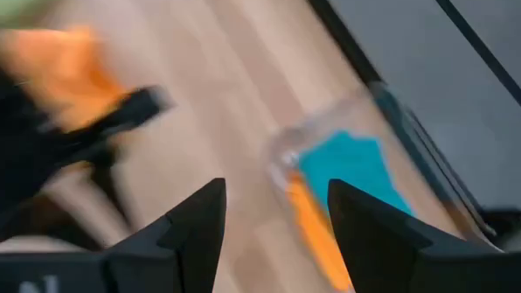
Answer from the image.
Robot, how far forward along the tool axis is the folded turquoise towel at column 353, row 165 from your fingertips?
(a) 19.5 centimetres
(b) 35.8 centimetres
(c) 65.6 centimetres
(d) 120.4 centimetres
a
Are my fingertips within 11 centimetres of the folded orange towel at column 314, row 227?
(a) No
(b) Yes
a
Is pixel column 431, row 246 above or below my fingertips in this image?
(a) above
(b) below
b
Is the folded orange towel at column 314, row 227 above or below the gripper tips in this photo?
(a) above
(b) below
b
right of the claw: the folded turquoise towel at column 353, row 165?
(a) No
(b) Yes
b
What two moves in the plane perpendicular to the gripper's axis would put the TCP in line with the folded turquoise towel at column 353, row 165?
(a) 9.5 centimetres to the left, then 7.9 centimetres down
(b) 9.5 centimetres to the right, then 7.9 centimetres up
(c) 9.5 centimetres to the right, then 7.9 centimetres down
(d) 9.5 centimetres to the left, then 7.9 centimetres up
c
